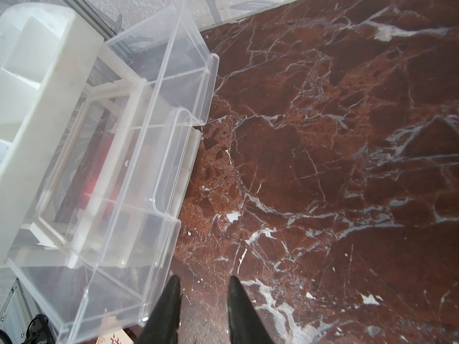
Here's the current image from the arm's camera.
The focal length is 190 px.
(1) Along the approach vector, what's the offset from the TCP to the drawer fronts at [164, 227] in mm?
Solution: Approximately 54 millimetres.
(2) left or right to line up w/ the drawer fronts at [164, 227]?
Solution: Left.
